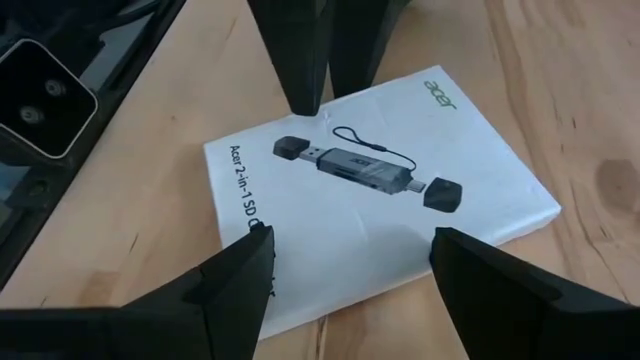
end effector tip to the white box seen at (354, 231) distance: 0.5 centimetres.
